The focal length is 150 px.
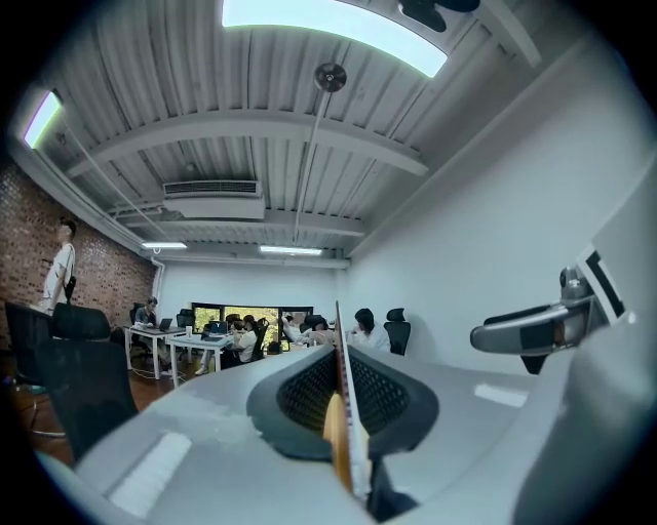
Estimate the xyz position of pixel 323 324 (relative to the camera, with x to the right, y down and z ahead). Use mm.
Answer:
(-142, 817, 2158)

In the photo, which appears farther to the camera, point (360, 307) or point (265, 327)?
point (360, 307)

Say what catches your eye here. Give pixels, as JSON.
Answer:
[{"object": "card stand", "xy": [344, 410]}]

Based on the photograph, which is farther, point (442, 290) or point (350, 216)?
point (350, 216)

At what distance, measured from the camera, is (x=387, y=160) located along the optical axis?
52.65 inches

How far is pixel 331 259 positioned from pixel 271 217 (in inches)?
70.51

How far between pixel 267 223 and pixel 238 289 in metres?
2.235

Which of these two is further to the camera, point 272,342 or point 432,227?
point 272,342

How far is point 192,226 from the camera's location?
2591 millimetres

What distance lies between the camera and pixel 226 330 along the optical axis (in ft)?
7.355

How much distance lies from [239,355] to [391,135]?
3277 mm

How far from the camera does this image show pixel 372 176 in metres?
1.901

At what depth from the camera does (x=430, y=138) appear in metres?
1.257

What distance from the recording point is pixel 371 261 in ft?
9.412

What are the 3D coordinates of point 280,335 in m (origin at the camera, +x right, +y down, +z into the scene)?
(-1.392, 1.790, 3.779)

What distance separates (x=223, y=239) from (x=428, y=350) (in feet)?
14.909

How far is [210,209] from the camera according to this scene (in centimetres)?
180.9

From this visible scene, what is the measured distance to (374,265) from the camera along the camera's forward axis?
2.760 metres
